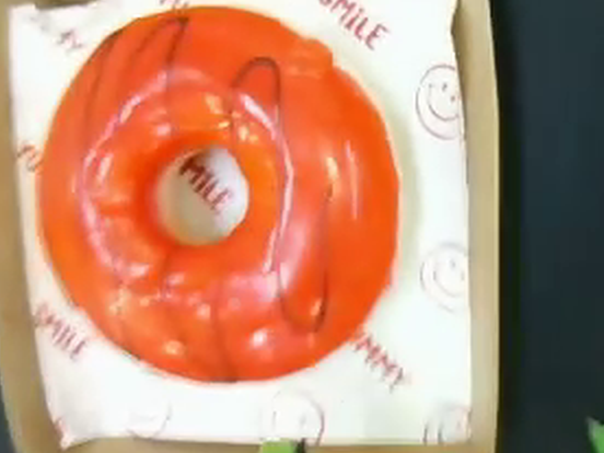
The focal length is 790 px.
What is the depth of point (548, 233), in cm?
20.2
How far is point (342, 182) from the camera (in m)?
0.173
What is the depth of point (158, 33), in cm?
17.7
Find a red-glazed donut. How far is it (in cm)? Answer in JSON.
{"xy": [250, 305], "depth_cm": 18.0}
